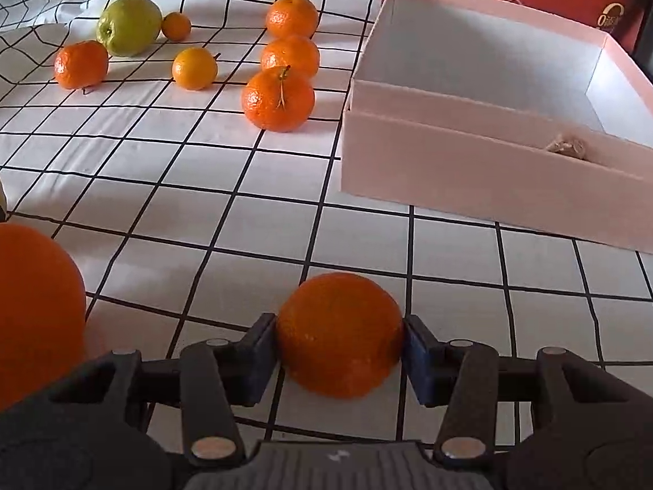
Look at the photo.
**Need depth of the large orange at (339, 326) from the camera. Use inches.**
The large orange at (339, 326) sits about 4.6 inches away.

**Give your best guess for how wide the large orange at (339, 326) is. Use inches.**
My estimate is 1.5 inches.

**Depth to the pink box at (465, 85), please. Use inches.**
The camera is 12.4 inches from the pink box at (465, 85).

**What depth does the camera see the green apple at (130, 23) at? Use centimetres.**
Its depth is about 30.6 centimetres.

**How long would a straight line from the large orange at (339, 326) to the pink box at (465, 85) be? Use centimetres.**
26.1 centimetres or so.

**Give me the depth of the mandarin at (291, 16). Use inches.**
Estimated at 13.2 inches.

